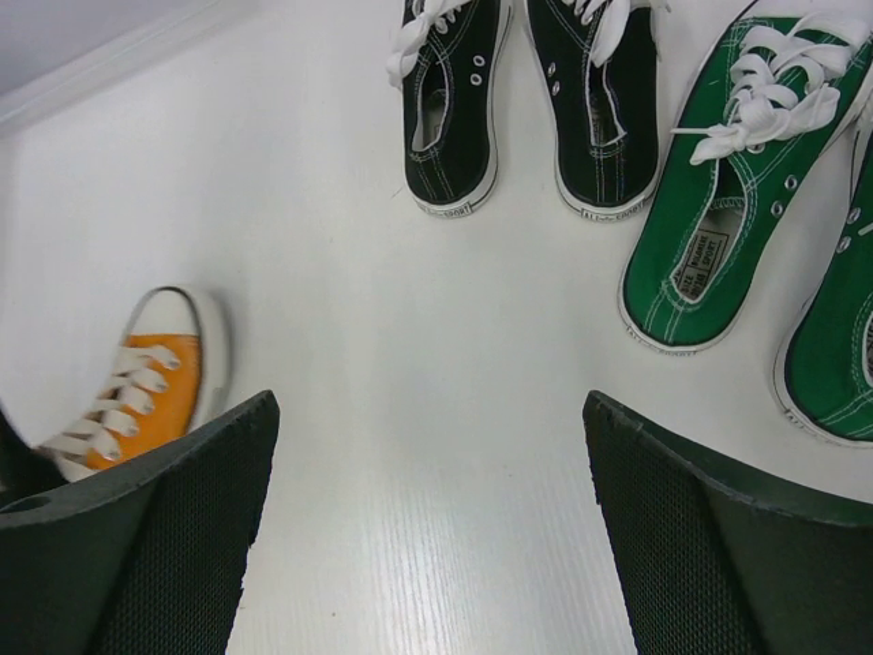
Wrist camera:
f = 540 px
Q1. After a horizontal flip of the image, would the orange shoe at x=168, y=382 sit on the left side of the green shoe at x=783, y=85?
(A) no (B) yes
A1. (A)

Q2. If image x increased to the left instead, would the x of the black canvas sneaker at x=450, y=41 minus the x of the green shoe at x=783, y=85 be positive or negative?
(A) negative (B) positive
A2. (B)

Q3. After turning this image a quarter turn counterclockwise, is the black canvas sneaker below or above the orange shoe at x=168, y=382?
(A) below (B) above
A3. (B)

